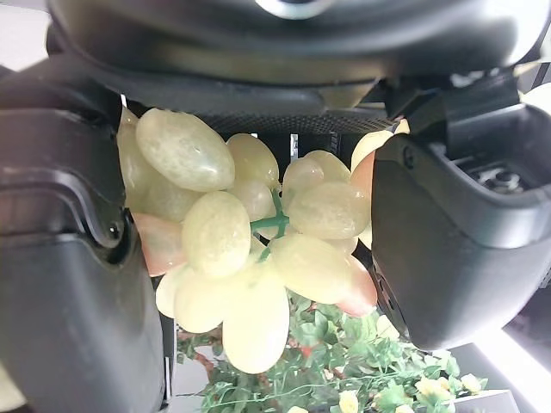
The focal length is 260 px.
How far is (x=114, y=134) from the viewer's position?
2.81 inches

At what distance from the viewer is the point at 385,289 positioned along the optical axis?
9.2 cm

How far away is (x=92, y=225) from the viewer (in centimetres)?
6.2

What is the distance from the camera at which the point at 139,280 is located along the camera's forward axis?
0.079 metres

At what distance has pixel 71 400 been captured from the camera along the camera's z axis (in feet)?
0.200

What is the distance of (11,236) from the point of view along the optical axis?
0.173 feet

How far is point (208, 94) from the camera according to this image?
0.057 metres

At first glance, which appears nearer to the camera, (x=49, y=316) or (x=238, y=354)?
(x=49, y=316)

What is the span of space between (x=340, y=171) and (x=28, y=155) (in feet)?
0.304

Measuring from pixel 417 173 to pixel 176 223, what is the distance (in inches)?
3.08

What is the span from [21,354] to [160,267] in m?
0.037

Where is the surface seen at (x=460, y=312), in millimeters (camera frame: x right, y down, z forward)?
(42, 24, 63)

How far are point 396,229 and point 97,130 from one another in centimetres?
8.4

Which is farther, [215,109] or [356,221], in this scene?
[356,221]

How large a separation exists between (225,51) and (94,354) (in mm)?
71

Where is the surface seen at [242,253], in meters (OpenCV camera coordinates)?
(-0.015, 0.012, 0.083)

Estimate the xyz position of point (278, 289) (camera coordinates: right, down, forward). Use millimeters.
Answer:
(-4, 27, 96)

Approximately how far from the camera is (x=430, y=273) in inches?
2.61

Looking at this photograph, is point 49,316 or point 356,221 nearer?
point 49,316

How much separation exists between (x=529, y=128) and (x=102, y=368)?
108 millimetres

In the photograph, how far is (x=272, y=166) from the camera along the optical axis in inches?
4.61
